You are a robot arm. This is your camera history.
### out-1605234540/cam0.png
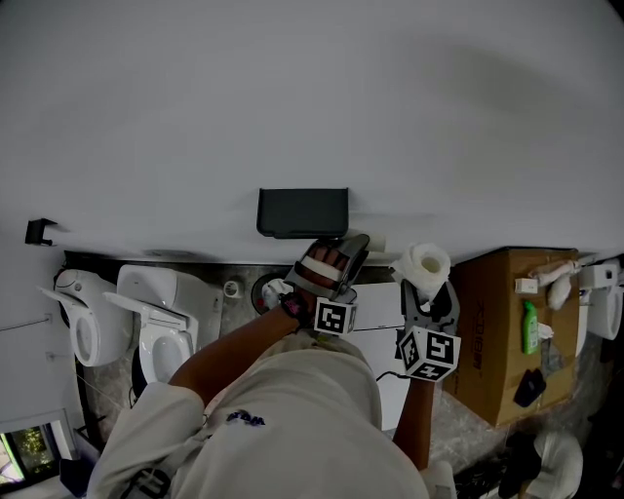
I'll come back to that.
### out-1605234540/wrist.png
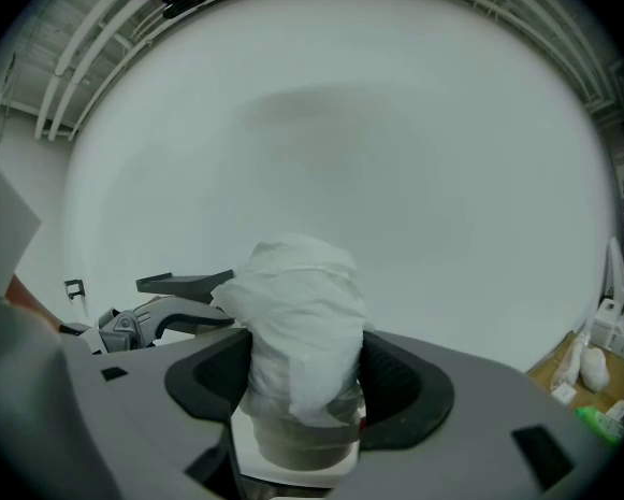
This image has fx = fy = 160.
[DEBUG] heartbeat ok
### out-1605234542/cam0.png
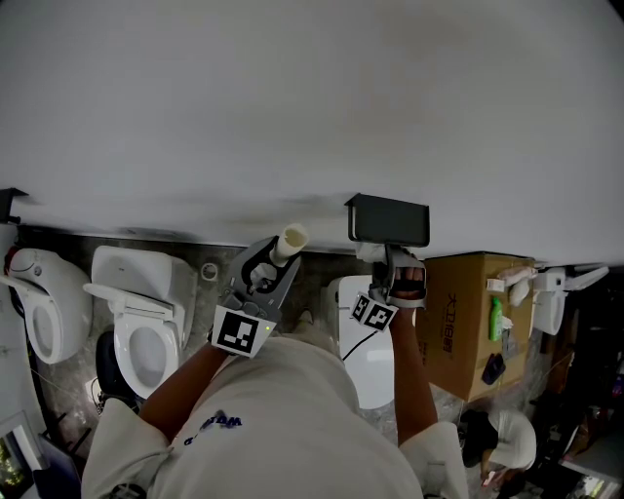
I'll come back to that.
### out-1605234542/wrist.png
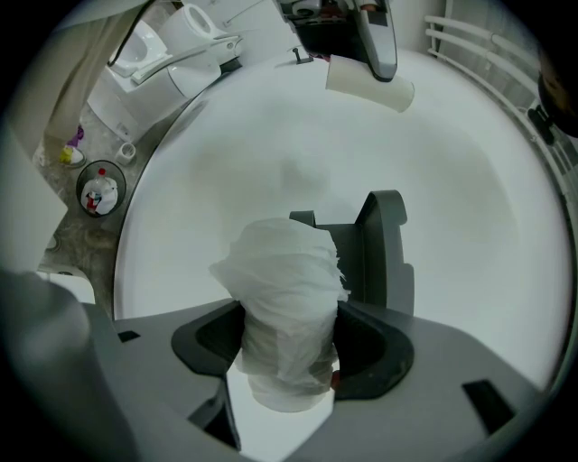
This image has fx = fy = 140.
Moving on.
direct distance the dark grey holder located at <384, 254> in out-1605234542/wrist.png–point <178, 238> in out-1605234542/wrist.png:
35.6 cm
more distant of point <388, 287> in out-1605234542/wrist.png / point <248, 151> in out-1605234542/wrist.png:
point <248, 151> in out-1605234542/wrist.png
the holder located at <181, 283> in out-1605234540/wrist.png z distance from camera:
18.0 cm
